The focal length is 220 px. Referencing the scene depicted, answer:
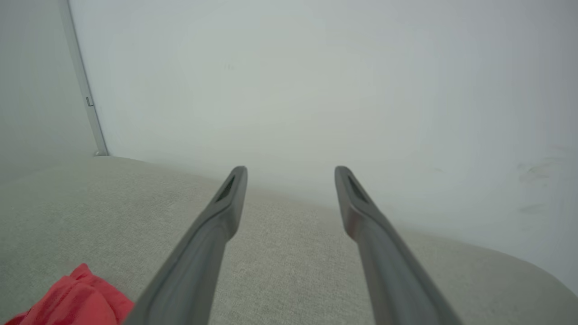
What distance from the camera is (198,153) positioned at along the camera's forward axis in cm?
75.7

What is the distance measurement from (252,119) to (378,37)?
370 millimetres

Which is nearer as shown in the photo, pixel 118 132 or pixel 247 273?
pixel 247 273

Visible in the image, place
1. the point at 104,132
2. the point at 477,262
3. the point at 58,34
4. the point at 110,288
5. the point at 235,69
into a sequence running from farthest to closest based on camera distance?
the point at 104,132
the point at 58,34
the point at 235,69
the point at 477,262
the point at 110,288

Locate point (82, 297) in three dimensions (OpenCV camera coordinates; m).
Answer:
(-0.203, 0.138, 0.205)

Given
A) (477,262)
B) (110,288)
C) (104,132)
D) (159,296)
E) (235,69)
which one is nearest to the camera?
(159,296)

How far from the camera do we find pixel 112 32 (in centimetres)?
71.1

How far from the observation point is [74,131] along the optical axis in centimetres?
83.9

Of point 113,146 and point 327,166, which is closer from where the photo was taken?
point 327,166

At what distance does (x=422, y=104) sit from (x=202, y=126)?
615 mm

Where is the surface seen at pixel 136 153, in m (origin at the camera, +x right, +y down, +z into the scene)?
(-0.617, -0.021, 0.887)

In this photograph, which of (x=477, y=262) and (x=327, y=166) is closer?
(x=477, y=262)

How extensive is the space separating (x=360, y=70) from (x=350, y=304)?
44.6 cm

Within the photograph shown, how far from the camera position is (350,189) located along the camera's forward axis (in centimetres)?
8.9

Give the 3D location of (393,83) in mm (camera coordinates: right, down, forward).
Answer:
(230, -164, 474)

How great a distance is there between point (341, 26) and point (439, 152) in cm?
35.4

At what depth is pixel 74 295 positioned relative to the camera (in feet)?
0.67

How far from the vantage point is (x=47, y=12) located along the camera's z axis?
67.8cm

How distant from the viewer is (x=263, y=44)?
54.6cm

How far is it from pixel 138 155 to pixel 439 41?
3.397 feet

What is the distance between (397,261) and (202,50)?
2.291 ft

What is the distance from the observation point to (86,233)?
1.067 ft

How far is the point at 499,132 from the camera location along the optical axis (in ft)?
1.42
